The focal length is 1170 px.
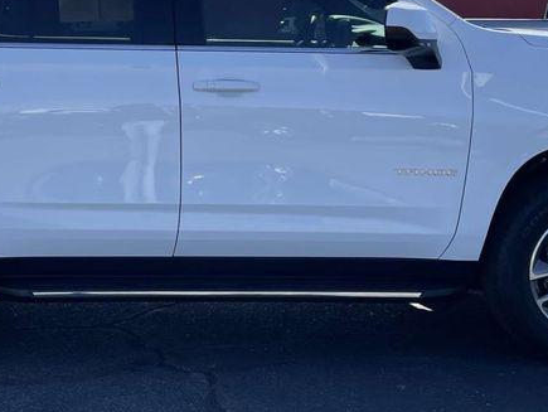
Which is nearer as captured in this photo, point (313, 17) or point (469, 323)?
point (313, 17)

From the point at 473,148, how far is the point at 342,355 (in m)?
1.18

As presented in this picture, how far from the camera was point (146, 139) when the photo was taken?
5011mm

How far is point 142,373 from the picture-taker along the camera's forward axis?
17.3ft

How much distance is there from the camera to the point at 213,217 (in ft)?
16.8

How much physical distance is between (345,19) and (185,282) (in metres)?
1.37

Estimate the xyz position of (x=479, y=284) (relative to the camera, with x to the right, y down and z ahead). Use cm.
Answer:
(93, 35, 546)

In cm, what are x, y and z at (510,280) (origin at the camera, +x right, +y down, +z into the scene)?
(105, 33, 535)

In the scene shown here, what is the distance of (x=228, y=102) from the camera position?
503 centimetres

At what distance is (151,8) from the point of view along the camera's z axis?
16.8ft

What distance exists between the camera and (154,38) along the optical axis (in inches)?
200

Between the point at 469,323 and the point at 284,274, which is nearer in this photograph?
the point at 284,274

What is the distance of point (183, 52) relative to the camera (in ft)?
16.6

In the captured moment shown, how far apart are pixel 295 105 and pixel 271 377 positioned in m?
1.22

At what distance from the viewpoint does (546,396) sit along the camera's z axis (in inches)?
203

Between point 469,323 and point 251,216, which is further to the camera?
point 469,323

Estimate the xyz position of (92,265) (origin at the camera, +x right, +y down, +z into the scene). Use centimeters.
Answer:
(-80, 26, 516)

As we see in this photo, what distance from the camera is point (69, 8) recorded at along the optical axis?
511 cm

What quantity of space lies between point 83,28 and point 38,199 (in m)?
0.78

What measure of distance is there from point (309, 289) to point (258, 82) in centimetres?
93

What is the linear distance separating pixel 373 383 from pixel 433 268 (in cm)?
58
